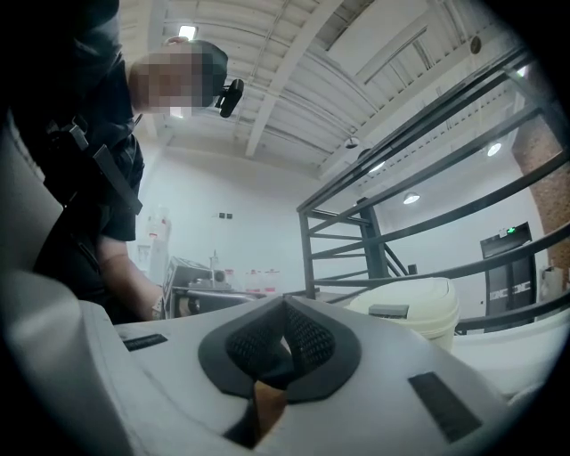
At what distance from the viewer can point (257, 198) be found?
105.52 inches

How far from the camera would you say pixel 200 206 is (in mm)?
2139

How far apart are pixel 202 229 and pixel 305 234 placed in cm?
180.4

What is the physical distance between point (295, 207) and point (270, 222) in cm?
73.5

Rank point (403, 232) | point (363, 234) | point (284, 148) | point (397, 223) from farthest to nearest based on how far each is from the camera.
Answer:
point (397, 223) → point (284, 148) → point (363, 234) → point (403, 232)

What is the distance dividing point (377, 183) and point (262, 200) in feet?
13.133

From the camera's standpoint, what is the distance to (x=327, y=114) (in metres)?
2.180

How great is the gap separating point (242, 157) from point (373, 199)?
9.859 ft

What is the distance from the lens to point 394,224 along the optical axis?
435.0 cm

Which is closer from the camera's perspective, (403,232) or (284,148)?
(403,232)

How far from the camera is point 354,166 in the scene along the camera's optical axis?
66.4 centimetres

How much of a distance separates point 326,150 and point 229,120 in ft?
7.853

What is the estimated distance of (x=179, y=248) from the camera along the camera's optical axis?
70.27 inches

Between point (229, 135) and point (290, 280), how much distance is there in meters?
3.301

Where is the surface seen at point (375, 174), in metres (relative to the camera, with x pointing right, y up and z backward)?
(3.124, 1.781, -3.971)

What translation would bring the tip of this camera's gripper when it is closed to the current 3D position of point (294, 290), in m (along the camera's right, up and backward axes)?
(0.183, -1.140, -2.217)

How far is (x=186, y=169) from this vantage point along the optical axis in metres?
2.197

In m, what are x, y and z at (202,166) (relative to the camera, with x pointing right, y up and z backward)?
(-1.670, 1.215, -2.367)

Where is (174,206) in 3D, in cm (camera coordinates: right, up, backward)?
(-190.1, 33.7, -192.7)

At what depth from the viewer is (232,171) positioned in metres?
2.630

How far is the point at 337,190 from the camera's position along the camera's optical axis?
2.713ft

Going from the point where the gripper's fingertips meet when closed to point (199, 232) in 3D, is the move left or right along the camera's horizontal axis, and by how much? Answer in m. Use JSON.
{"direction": "left", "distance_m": 1.402}

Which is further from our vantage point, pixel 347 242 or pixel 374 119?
pixel 347 242

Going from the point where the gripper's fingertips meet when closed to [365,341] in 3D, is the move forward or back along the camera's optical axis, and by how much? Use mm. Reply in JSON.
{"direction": "back", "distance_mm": 55}

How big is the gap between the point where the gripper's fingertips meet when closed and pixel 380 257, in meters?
1.839

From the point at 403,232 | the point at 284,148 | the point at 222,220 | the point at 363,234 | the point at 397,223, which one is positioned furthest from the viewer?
the point at 397,223

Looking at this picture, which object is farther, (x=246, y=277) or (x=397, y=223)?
(x=397, y=223)
